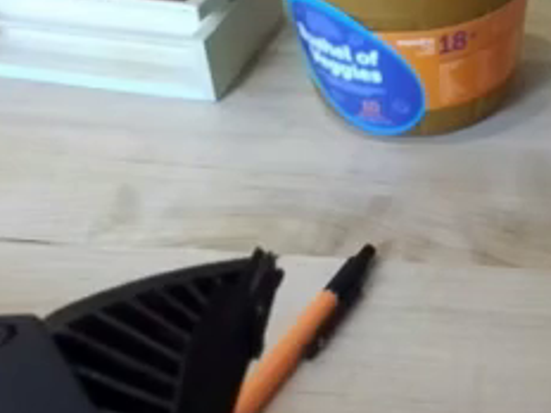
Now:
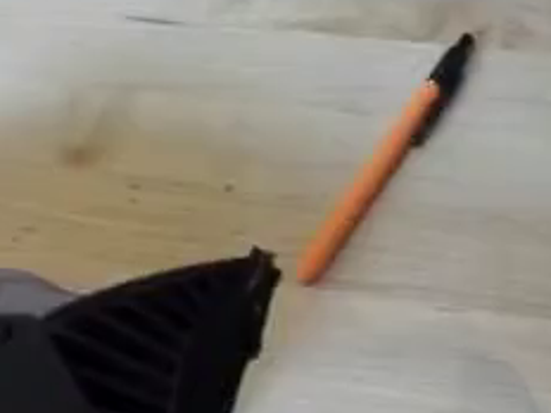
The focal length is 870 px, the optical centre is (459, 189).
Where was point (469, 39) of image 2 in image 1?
[370, 250]
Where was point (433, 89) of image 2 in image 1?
[330, 298]
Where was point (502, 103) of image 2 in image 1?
[405, 313]
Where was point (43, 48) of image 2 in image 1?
out of view
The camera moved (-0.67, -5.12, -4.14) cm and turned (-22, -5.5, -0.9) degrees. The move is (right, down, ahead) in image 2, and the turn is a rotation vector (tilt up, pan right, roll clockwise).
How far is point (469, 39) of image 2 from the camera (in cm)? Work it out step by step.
Same point in image 1: (370, 250)
Lens distortion: small
Without the rotation = (370, 250) rotated by (22, 5.5, 0.9) degrees = (454, -94)
Shift in y = -94 - 39 = -133 px
Pixels from centre = -94 - 189 = -283 px
Depth = (focal length · move down - pixels from centre · move ahead) / shift = (870 · (-5.12) - (-283) · (-4.14)) / (-133) = (-4454.4 - 1171.62) / (-133) = -5626.02 / (-133) = 42.3 cm
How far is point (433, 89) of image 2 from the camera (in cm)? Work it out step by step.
Same point in image 1: (330, 298)
Lens distortion: small
Without the rotation = (330, 298) rotated by (22, 5.5, 0.9) degrees = (414, -43)
Shift in y = -43 - 89 = -132 px
Pixels from centre = -43 - 189 = -232 px
Depth = (focal length · move down - pixels from centre · move ahead) / shift = (870 · (-5.12) - (-232) · (-4.14)) / (-132) = (-4454.4 - 960.48) / (-132) = -5414.88 / (-132) = 41.0 cm
